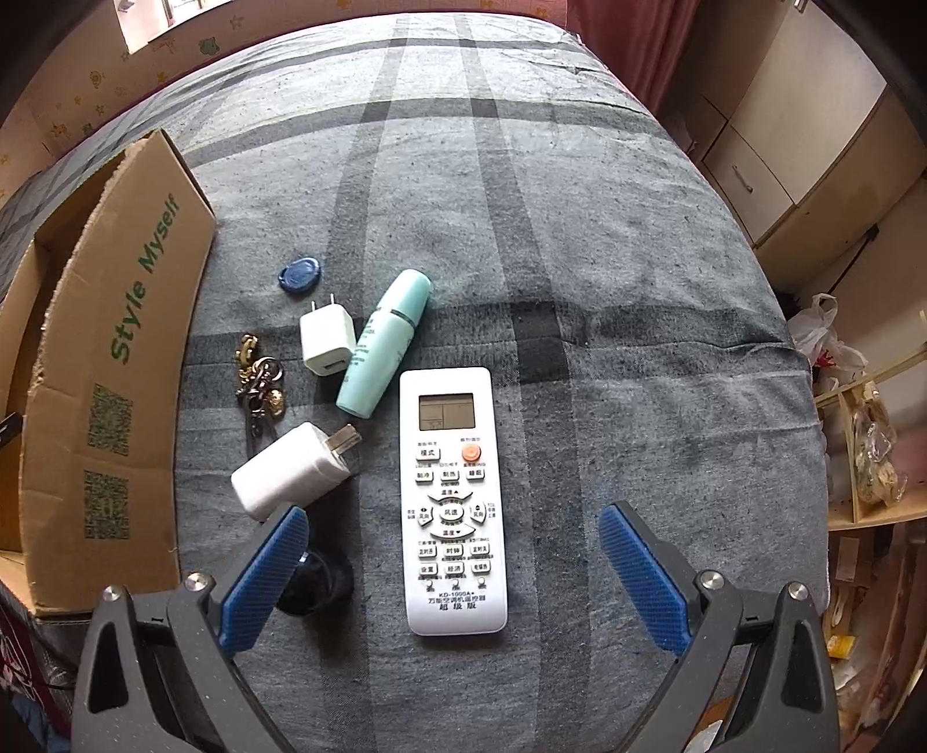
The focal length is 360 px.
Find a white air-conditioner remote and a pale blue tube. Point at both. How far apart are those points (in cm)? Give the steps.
White air-conditioner remote: pixel (449, 456), depth ≈ 17.0 cm
Pale blue tube: pixel (387, 333), depth ≈ 18.2 cm
Difference in the image plane ≈ 7.0 cm
Depth difference = 18.2 - 17.0 = 1.2 cm
Straight-line distance = √(difference in the image plane² + depth difference²) = √(7.0² + 1.2²) = 7.1 cm
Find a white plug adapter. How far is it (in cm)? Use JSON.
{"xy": [326, 331], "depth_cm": 18.0}
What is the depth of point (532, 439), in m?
0.18
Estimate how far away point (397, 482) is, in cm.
17.7
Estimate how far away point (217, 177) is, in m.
0.26
